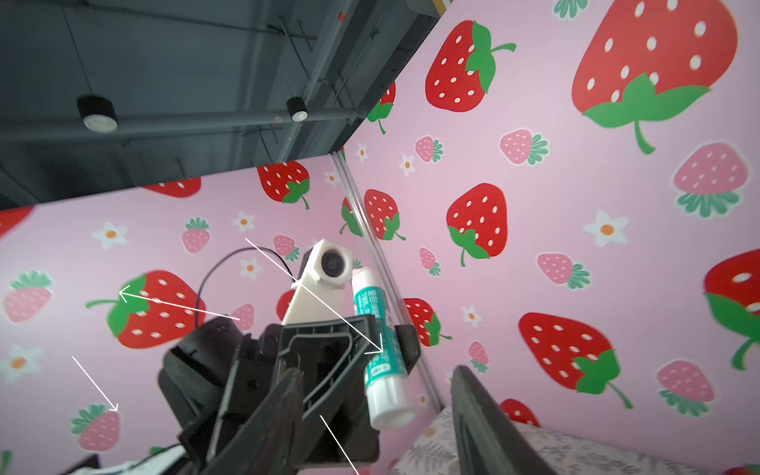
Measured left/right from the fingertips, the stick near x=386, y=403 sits 4 millimeters to the right.
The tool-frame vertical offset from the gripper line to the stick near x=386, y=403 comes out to 14 millimeters down.
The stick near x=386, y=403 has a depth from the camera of 104 millimeters.
